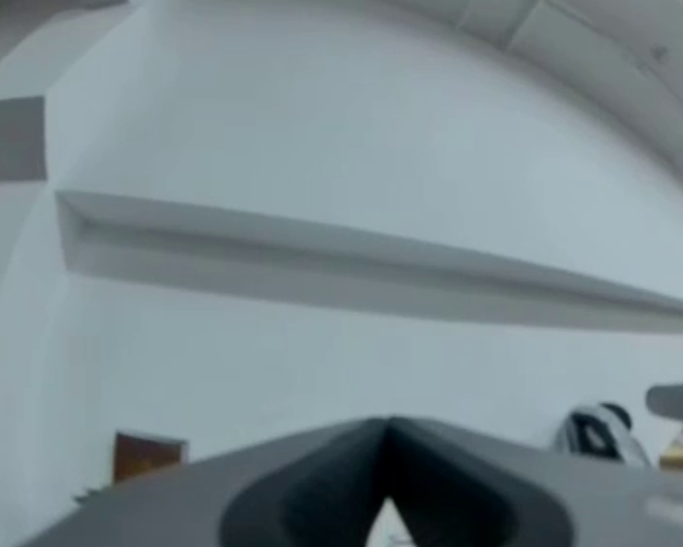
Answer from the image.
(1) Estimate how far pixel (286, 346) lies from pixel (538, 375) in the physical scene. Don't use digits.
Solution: seventy-seven centimetres
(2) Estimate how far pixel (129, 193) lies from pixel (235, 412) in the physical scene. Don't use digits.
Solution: fifty-five centimetres
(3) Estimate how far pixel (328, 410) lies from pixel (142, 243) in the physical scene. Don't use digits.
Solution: sixty-five centimetres
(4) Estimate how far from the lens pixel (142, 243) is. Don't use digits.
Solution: seventy-two centimetres
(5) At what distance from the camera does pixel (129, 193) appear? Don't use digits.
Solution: sixty centimetres
